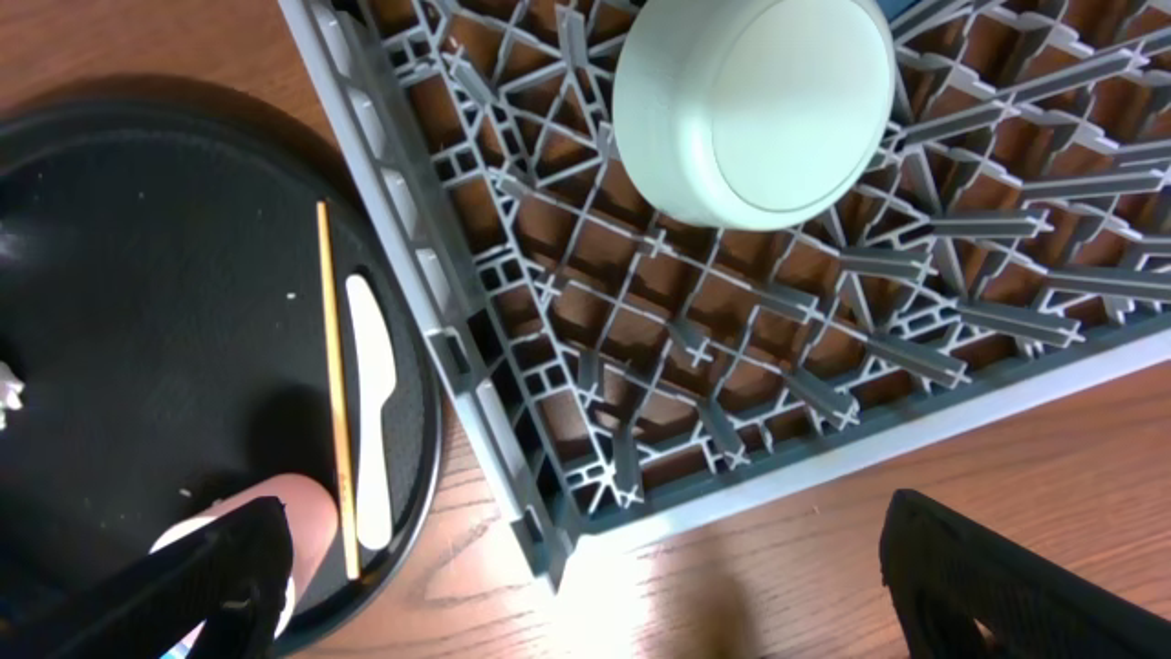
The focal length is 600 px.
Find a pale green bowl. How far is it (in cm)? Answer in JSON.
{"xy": [754, 101], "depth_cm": 21.8}
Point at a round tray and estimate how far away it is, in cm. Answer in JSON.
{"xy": [149, 332], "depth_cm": 36.7}
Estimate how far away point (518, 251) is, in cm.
33.8
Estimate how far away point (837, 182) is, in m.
0.244
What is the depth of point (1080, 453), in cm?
36.6
